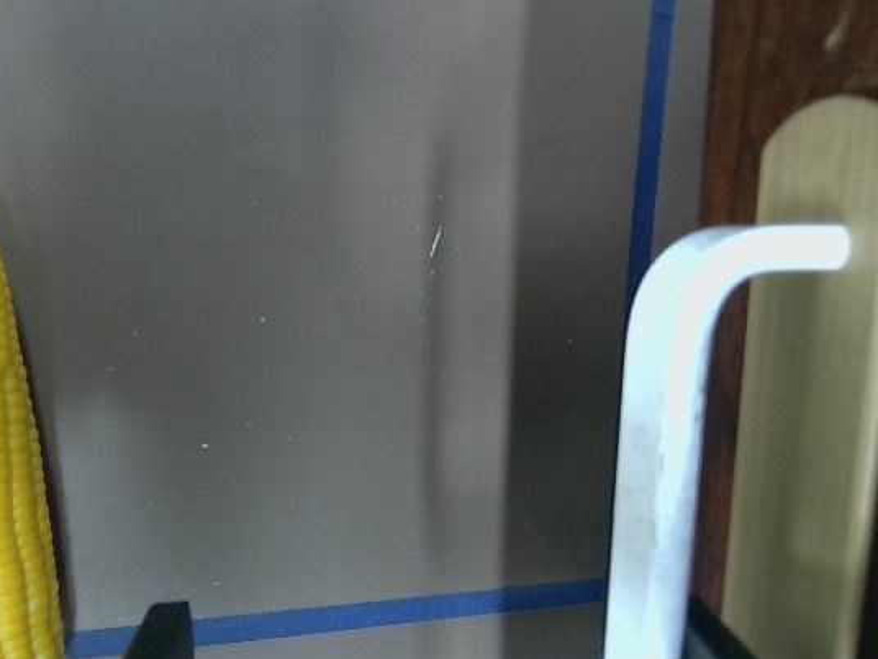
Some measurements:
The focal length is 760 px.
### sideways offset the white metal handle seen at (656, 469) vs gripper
About 3.7 centimetres right.

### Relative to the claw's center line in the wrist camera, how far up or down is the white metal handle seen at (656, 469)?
Move 4.0 centimetres up.

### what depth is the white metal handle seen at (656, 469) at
I'd estimate 12.5 centimetres.

